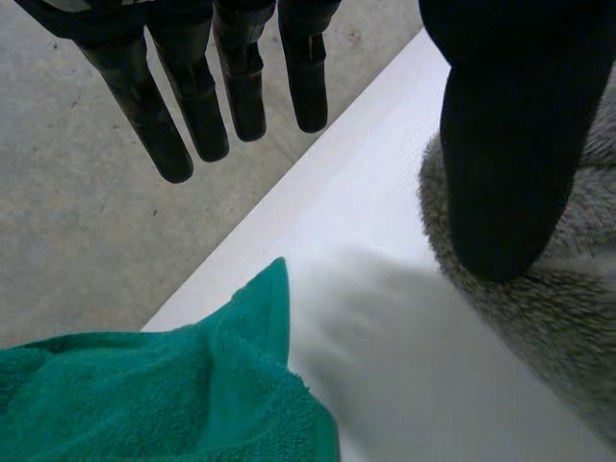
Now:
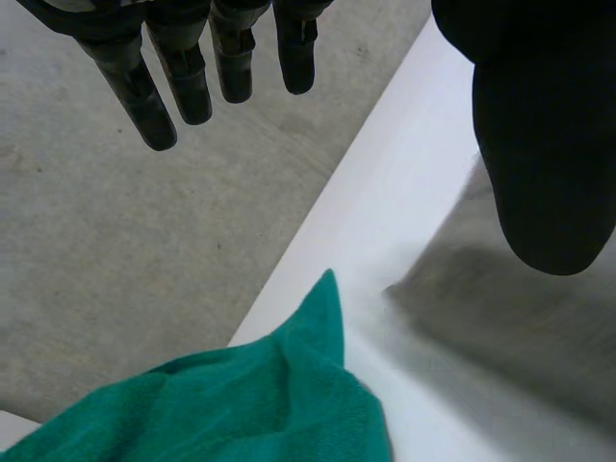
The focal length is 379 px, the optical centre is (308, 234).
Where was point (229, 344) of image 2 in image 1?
[144, 327]
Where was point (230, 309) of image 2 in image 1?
[154, 287]
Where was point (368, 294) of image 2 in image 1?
[328, 289]
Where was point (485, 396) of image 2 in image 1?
[490, 442]
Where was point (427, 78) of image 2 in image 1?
[422, 74]
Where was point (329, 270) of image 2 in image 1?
[281, 259]
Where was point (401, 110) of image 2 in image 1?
[388, 102]
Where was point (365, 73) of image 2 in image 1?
[352, 61]
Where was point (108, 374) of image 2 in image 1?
out of view
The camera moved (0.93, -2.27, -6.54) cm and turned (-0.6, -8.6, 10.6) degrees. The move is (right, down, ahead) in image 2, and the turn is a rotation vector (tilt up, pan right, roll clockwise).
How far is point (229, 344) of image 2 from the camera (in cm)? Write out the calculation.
Same point in image 1: (144, 327)
Lens distortion: small
With the camera's turn undone = (144, 327) rotated by (0.6, 8.6, -10.6) degrees = (226, 341)
Parallax in x = 226 - 229 = -3 px, too small to triangulate
Estimated depth ≈ 63.0 cm
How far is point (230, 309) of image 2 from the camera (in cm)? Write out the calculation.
Same point in image 1: (154, 287)
Lens distortion: small
With the camera's turn undone = (154, 287) rotated by (0.6, 8.6, -10.6) degrees = (228, 302)
Parallax in y = 302 - 309 = -7 px, too small to triangulate
Estimated depth ≈ 63.6 cm
